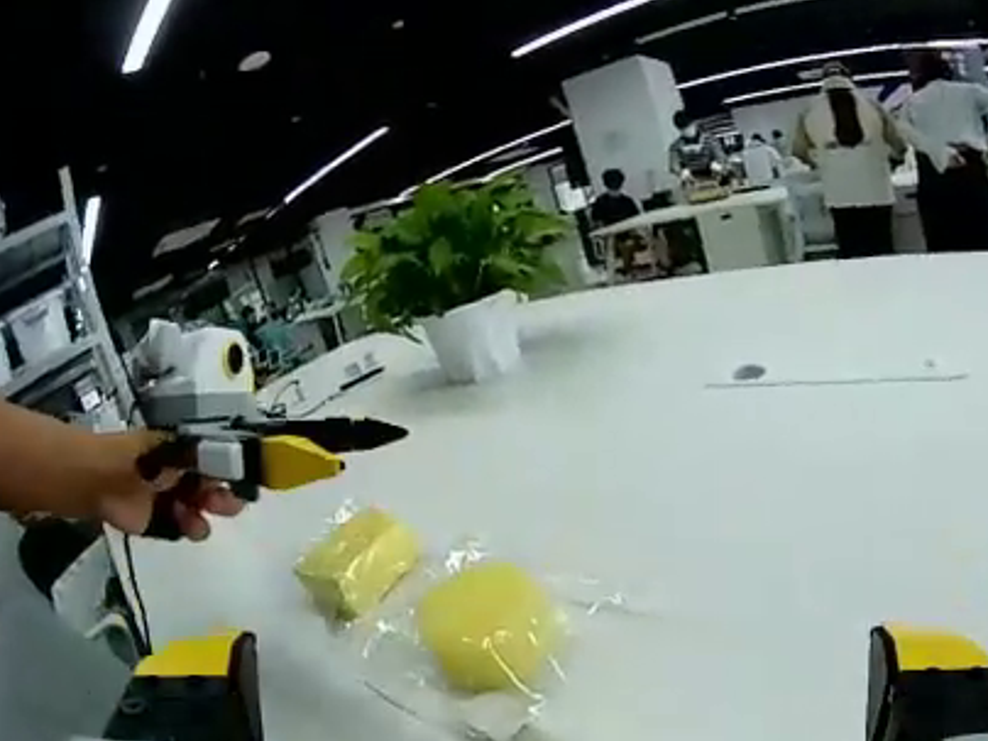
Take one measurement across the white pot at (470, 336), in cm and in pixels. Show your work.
Actual span ~ 13.3 cm
Edges: (439, 356), (515, 328)
Span in the image = sqrt((515 - 439)**2 + (356 - 328)**2) = 81 px
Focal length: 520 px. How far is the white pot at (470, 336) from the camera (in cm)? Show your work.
Depth = focal length * actual span / span in the image = 520 * 13.3 / 81 = 85.4 cm
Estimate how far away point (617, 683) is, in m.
0.244
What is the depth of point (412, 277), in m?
0.752
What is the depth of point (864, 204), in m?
2.107
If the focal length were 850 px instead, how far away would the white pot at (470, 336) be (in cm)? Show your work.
Depth = focal length * actual span / span in the image = 850 * 13.3 / 81 = 139.6 cm
